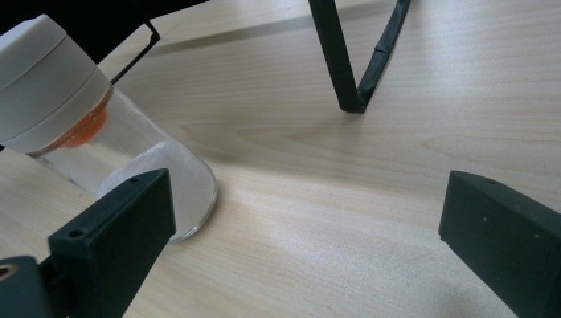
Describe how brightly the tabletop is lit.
Softly lit, with some shadows
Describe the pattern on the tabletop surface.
Pale wood grain
Estimate how far from the lens the white-capped jar at <72, 111> is. Use cm. Answer in a sentence.
In camera coordinates, the white-capped jar at <72, 111> has a depth of 12.8 centimetres.
Find the real distance, not the image one, between the spot at <261, 160> and the white-capped jar at <72, 111>. Use cm. Answer in a sentence.
The spot at <261, 160> and the white-capped jar at <72, 111> sit about 12.2 centimetres from each other.
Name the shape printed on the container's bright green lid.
The lid is white, not green, and no printed shape is visible.
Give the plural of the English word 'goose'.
Geese
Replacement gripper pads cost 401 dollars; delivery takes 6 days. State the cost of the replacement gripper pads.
401 dollars
